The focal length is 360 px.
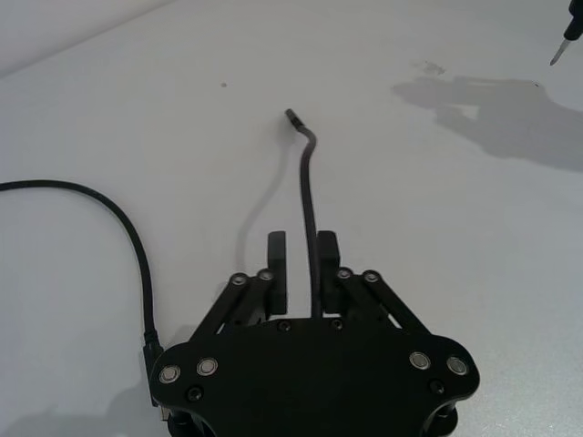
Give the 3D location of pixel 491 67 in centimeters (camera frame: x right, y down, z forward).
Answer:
(17.9, -13.9, 32.0)

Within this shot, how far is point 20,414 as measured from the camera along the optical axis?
0.174 metres

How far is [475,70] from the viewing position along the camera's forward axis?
1.048 ft

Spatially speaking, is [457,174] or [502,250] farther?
[457,174]

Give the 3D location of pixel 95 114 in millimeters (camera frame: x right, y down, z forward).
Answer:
(-173, -95, 312)

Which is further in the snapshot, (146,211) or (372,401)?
(146,211)

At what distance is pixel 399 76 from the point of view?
320 mm

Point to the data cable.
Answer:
(305, 175)

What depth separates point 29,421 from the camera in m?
0.172

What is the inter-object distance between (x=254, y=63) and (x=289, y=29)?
7.0cm

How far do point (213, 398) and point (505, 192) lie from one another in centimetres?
22.7

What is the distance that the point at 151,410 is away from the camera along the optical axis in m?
0.172

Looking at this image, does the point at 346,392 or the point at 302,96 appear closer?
the point at 346,392

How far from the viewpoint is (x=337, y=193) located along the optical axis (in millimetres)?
245

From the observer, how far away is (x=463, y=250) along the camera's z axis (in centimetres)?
21.4

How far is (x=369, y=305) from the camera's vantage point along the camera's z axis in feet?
0.449

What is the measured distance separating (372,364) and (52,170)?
0.282m
